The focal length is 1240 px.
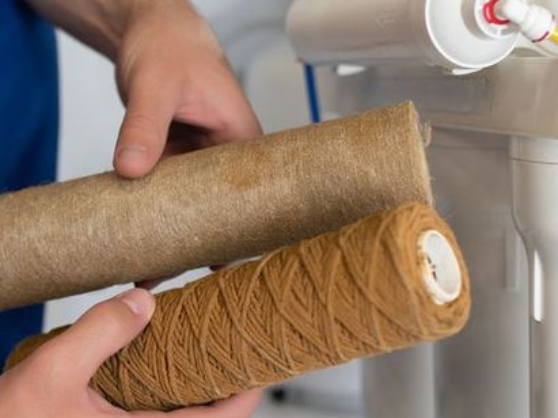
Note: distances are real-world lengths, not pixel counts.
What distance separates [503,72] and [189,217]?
0.20 m

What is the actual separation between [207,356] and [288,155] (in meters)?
0.12

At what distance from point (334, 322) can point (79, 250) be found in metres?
0.20

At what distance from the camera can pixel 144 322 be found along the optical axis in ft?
2.25

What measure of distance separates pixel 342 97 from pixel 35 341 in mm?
331

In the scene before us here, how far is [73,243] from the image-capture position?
0.75 metres

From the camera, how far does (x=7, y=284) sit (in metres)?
0.78

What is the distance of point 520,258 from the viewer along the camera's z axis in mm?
852

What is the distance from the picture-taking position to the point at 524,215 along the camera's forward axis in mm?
739

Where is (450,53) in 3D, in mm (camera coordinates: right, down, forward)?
(94, -85, 697)

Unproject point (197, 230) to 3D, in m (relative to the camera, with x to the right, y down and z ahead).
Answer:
(-0.05, 0.01, 0.73)

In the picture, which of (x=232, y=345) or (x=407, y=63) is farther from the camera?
(x=407, y=63)

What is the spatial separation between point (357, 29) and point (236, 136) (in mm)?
109

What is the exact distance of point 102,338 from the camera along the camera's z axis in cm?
67

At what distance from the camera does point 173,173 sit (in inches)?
29.0

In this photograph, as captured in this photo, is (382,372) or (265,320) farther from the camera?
(382,372)

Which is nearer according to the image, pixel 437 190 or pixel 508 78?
pixel 508 78

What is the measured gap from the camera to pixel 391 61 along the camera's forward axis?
2.75ft

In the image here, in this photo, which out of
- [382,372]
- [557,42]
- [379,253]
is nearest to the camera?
[379,253]

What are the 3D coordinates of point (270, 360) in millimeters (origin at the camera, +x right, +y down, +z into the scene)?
(-4, 80, 656)

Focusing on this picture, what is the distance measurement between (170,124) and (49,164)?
0.77 feet

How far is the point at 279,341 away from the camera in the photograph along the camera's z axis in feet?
2.11

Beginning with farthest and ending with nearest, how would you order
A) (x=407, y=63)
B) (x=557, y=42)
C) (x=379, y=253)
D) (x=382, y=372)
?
(x=382, y=372) → (x=407, y=63) → (x=557, y=42) → (x=379, y=253)
